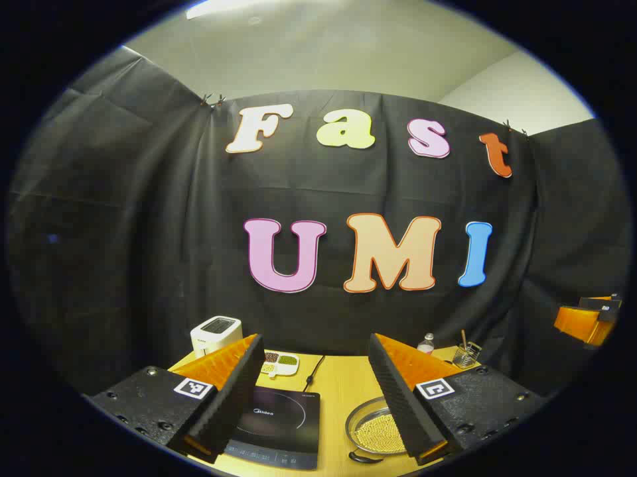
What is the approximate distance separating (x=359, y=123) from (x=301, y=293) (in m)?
0.781

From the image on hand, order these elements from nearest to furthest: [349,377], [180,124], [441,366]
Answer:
1. [441,366]
2. [349,377]
3. [180,124]

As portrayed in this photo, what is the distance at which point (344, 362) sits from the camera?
0.658 m

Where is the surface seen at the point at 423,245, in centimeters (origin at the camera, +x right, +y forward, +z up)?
(36.7, 67.6, -2.6)

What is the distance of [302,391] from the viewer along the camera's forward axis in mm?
474

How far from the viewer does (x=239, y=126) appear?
0.775 meters

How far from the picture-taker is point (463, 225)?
68.5 centimetres

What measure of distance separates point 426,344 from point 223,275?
2.572 feet

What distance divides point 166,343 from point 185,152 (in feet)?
3.149

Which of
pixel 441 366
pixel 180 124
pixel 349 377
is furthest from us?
pixel 180 124

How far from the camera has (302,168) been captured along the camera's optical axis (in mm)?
745

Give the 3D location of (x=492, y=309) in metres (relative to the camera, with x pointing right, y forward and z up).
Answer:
(0.753, 0.635, -0.341)

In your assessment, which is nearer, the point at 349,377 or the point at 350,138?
the point at 349,377

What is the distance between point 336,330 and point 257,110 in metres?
1.101

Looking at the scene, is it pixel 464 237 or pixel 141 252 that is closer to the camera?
pixel 141 252

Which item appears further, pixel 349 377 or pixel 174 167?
pixel 174 167

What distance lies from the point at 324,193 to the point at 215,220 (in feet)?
1.449

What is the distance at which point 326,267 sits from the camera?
71.3 cm

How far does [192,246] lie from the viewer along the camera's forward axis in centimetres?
77.0

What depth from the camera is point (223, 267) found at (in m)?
0.766

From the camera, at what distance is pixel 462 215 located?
2.249 feet

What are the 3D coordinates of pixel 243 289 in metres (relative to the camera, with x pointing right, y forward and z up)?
(-0.291, 0.761, -0.224)

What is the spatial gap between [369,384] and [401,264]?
0.471 metres
